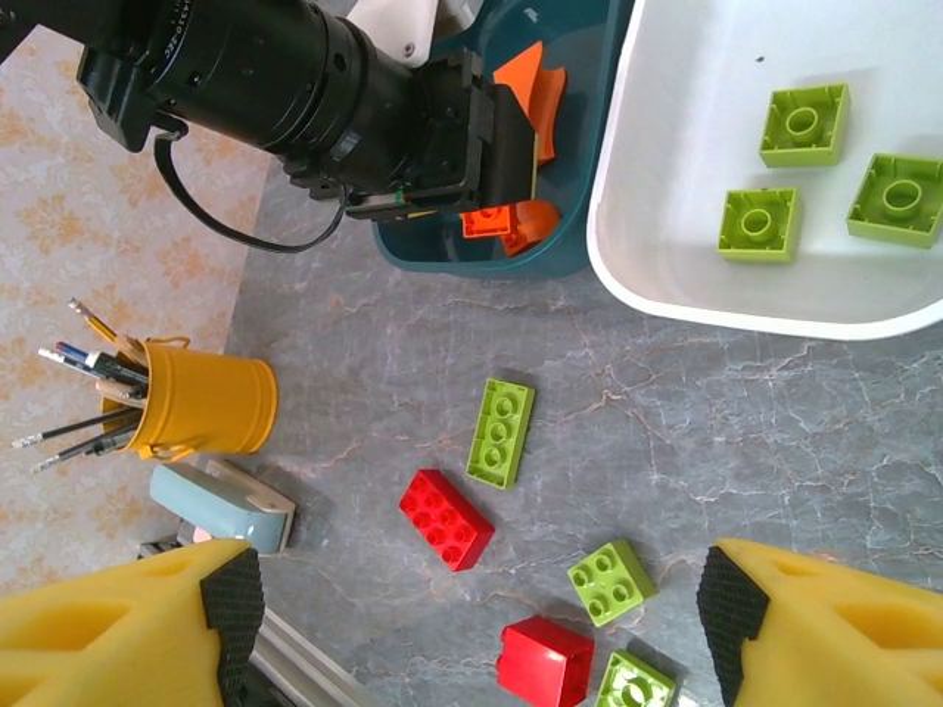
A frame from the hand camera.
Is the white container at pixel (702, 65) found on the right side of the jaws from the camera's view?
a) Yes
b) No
a) Yes
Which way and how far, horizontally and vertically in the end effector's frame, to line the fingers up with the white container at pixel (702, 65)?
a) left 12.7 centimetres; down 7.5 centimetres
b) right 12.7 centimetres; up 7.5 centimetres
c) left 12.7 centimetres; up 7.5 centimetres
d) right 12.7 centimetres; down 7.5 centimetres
b) right 12.7 centimetres; up 7.5 centimetres
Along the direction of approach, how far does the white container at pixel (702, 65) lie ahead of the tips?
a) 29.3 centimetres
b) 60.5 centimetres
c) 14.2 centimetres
a) 29.3 centimetres
